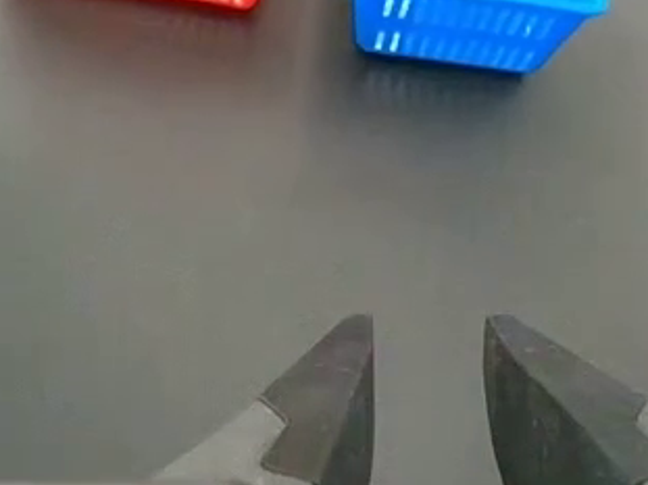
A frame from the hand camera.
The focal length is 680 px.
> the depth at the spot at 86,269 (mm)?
267 millimetres
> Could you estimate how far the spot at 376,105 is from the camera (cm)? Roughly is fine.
32 centimetres
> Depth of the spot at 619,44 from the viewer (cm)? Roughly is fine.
35 centimetres
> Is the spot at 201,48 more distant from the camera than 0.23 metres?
yes
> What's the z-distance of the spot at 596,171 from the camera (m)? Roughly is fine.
0.31 metres
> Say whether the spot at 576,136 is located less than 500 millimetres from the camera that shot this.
yes
